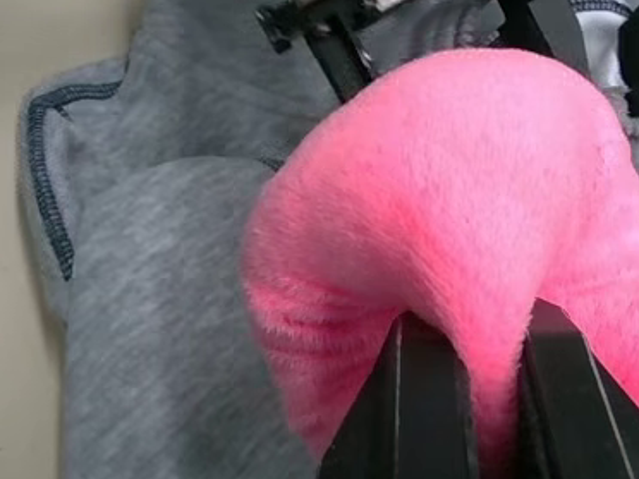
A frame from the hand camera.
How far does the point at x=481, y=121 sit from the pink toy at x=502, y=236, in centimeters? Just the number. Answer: 2
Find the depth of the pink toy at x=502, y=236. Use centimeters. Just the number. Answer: 8
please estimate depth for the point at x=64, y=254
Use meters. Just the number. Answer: 0.20
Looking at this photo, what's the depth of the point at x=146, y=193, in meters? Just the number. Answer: 0.20
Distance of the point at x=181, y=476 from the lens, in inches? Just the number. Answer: 6
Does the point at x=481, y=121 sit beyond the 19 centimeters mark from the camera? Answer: No.
